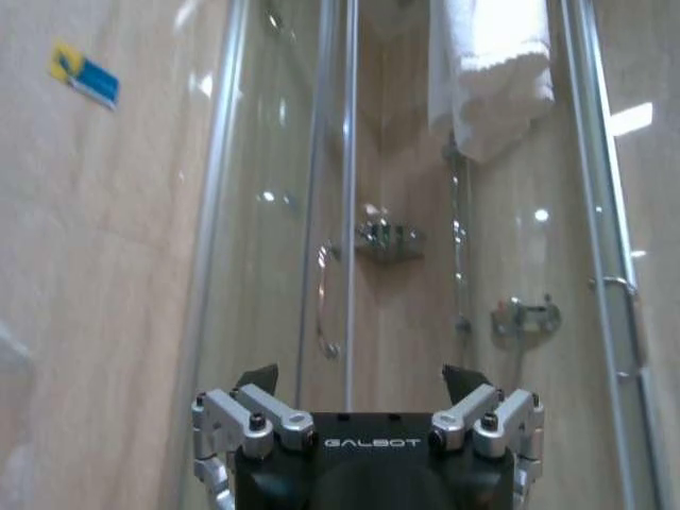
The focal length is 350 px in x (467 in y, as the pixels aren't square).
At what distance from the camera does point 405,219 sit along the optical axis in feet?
5.03

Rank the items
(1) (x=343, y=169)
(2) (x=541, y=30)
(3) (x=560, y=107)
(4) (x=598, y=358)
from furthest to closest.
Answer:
(3) (x=560, y=107) > (4) (x=598, y=358) > (1) (x=343, y=169) > (2) (x=541, y=30)

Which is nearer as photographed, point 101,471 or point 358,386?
point 101,471

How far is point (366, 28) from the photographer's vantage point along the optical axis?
1.71 meters

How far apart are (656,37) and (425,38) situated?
85.0 cm

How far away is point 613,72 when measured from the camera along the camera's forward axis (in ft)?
3.81

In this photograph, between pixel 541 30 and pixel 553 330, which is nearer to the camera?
pixel 541 30

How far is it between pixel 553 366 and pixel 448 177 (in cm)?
64.7

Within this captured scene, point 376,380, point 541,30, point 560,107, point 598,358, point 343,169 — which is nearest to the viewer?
point 541,30

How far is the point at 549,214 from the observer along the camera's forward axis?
1.16 m

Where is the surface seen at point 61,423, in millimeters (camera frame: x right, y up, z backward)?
(-527, -233, -647)

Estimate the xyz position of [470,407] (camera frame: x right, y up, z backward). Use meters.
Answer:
(0.052, -0.046, -0.141)

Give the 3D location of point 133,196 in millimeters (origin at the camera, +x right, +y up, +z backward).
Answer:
(-479, 106, -794)

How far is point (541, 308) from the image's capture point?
3.555 ft

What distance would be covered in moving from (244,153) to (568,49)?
2.764 feet

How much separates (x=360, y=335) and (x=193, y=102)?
0.86 metres

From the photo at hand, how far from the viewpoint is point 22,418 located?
610mm

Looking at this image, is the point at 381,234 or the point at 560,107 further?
the point at 381,234

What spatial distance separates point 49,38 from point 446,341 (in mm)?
1283

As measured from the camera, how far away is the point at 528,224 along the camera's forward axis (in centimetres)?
119.3

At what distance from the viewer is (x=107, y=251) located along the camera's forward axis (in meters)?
0.74

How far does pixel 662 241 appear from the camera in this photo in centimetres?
99.1

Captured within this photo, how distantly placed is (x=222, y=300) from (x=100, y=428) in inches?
12.30
